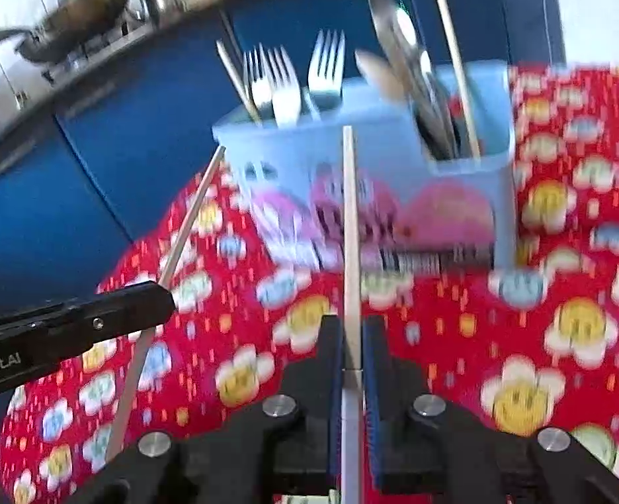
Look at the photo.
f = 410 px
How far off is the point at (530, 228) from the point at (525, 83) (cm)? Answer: 23.2cm.
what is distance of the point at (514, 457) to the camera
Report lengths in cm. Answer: 6.5cm.
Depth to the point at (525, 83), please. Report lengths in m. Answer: 0.380m.
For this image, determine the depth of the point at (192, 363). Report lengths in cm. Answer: 26.4cm.
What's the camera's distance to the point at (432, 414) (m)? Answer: 0.075m.
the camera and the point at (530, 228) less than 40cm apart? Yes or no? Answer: Yes.
